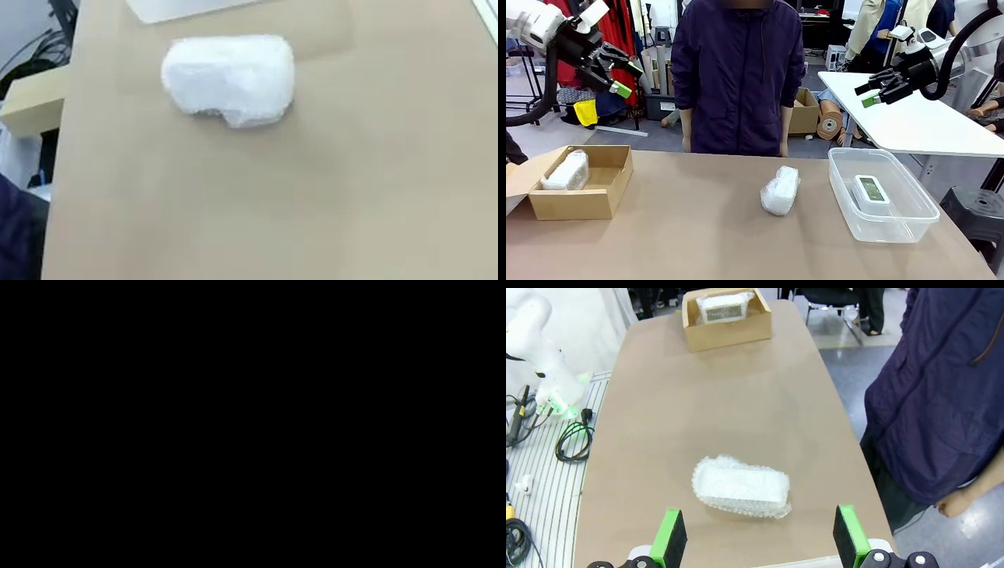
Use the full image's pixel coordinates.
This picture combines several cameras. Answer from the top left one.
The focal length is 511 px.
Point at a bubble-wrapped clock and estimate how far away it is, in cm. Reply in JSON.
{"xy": [230, 79], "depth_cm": 56.1}
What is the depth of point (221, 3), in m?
0.719
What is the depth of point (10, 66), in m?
2.259
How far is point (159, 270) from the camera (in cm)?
54.2
